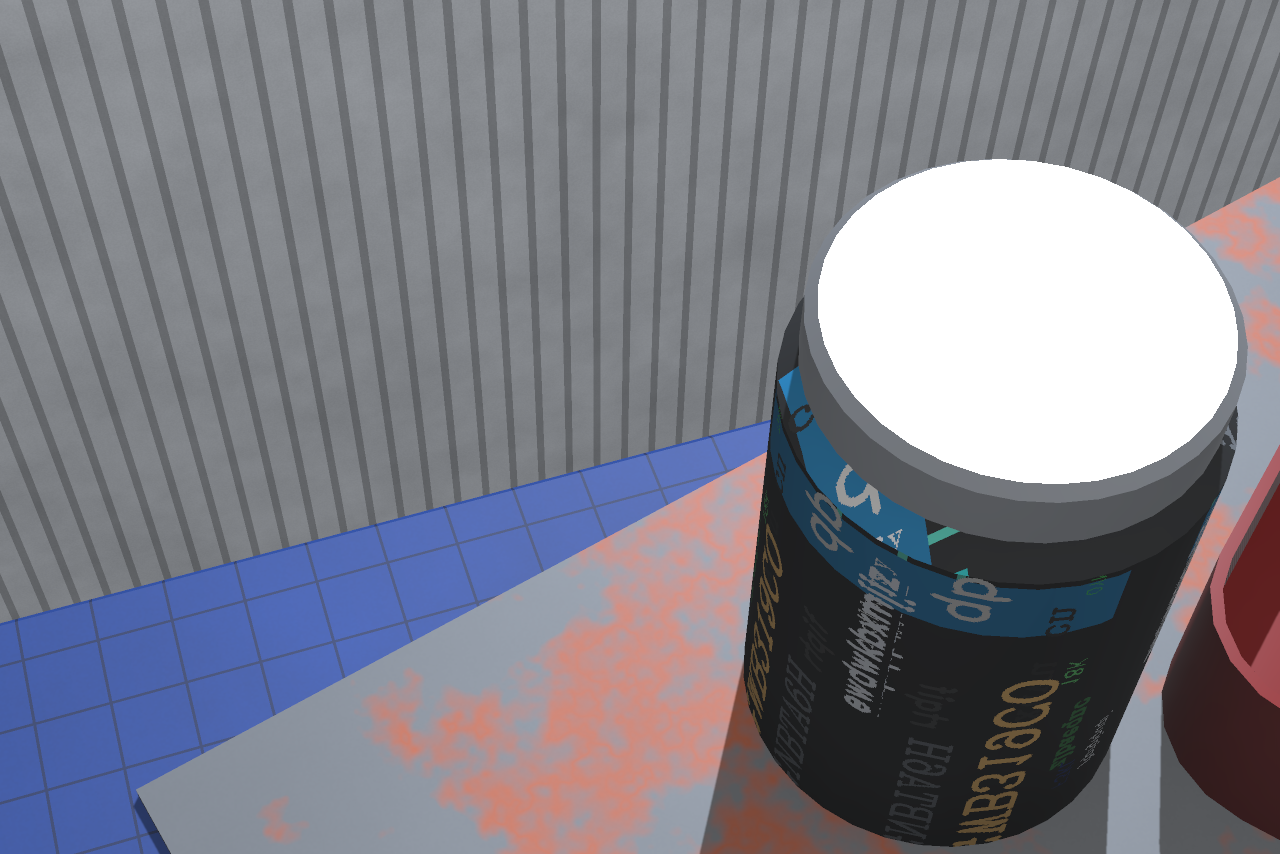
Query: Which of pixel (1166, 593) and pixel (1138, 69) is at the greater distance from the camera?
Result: Pixel (1138, 69).
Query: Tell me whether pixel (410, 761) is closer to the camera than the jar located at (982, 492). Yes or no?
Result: no
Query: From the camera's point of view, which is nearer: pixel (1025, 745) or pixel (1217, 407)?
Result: Closer: pixel (1217, 407)
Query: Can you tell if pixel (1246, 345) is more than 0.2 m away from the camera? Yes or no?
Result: yes
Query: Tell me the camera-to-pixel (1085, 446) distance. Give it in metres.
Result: I'd say 0.304 m.
